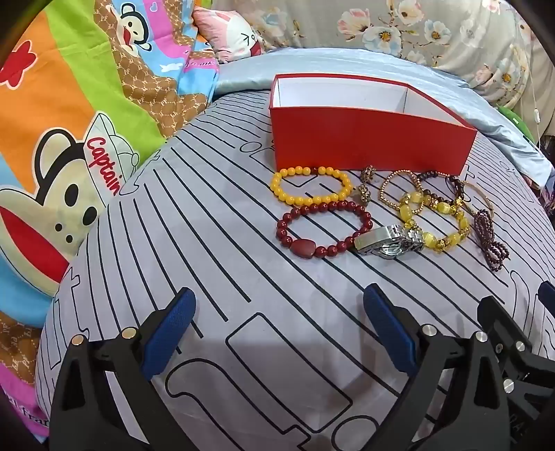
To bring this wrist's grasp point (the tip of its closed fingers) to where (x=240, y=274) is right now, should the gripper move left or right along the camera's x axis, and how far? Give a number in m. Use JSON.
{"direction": "left", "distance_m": 0.024}

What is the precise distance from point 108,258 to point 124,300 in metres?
0.054

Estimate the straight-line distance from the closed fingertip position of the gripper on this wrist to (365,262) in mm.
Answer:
61

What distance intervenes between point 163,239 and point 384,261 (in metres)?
0.172

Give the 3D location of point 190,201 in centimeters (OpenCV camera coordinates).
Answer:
(-8.1, -2.3, 18.7)

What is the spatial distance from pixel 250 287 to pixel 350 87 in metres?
0.328

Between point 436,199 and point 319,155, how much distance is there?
0.121 m

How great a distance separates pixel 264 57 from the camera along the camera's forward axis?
72.1 centimetres

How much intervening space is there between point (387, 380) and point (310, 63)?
739 millimetres

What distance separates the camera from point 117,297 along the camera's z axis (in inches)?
4.89

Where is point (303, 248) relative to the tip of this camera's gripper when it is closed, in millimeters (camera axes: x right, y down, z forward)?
(18, -19, 11)

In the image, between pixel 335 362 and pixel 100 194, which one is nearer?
pixel 335 362

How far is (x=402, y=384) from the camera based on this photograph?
78mm

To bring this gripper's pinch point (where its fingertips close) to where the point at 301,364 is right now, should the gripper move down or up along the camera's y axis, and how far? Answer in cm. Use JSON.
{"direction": "down", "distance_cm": 4.0}

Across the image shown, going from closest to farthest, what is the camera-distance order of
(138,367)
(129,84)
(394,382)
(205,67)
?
(138,367)
(394,382)
(129,84)
(205,67)

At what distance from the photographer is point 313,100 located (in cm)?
30.0

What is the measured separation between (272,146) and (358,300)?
0.191m

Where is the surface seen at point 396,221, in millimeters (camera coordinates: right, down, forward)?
(97, -3, 155)

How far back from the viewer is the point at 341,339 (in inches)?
4.08

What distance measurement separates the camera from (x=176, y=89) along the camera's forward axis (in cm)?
37.3

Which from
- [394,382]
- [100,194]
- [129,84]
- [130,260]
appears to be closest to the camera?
[394,382]

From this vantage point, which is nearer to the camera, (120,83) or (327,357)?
(327,357)

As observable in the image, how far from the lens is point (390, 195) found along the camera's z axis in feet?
0.573

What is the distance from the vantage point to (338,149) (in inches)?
7.14

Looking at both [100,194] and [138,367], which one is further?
[100,194]

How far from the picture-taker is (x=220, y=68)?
0.591 metres

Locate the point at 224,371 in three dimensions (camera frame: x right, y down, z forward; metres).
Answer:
(-0.030, 0.081, 0.096)
